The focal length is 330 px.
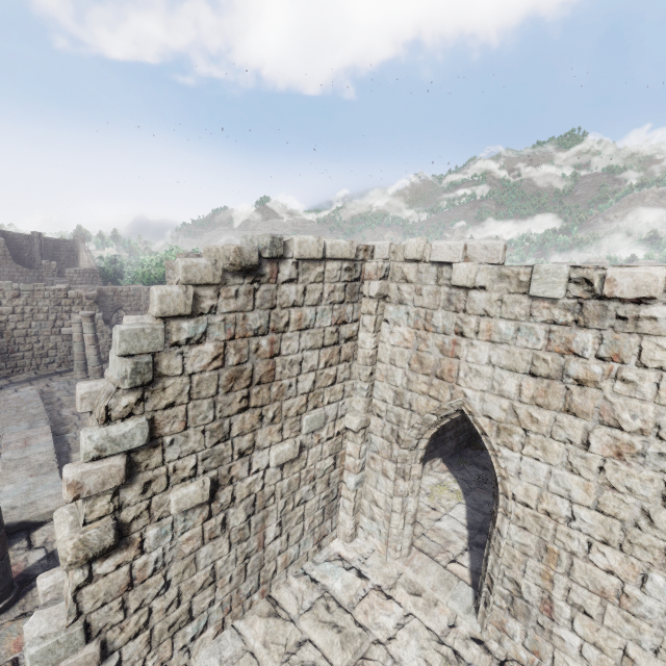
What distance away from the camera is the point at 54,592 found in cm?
435

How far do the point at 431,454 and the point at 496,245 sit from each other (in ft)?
25.0

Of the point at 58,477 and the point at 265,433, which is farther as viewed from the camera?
the point at 58,477

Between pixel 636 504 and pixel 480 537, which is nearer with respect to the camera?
pixel 636 504

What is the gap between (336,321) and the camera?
21.4 ft

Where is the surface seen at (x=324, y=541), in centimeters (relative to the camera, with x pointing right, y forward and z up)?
(-20, 768, -481)

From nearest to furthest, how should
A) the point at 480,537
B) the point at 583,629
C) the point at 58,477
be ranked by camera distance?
the point at 583,629
the point at 480,537
the point at 58,477

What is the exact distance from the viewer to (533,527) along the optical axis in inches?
209

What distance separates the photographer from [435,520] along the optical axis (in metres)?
8.77

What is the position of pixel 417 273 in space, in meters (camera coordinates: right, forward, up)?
(1.61, 6.33, 1.14)

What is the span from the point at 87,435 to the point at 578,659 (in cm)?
766

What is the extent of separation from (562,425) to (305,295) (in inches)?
174

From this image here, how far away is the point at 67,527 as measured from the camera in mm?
4109

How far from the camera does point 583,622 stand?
494cm

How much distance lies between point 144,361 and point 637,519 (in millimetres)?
6704

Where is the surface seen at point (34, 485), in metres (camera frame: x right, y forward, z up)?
(-8.04, 8.98, -4.11)

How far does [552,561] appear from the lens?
5.17 m

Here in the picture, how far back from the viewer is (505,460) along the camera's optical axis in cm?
548

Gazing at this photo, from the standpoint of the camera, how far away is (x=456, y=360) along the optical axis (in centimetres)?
588

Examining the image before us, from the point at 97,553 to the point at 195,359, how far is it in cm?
262

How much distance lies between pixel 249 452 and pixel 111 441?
7.10 feet

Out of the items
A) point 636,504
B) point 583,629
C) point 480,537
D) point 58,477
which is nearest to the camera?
point 636,504

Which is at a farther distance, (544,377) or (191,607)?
(191,607)
